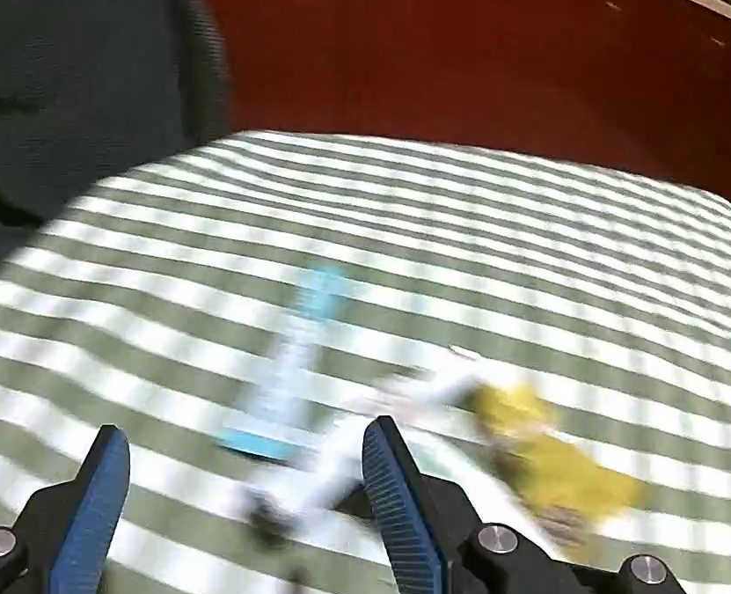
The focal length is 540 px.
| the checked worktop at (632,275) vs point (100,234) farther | checked worktop at (632,275) |
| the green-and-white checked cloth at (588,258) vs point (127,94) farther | point (127,94) |
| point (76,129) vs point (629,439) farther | point (76,129) |
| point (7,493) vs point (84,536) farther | point (7,493) |
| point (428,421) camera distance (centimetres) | 20.6 |
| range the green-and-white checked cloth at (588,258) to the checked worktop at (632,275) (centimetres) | 3.4 |
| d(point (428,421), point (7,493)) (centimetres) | 15.7 |
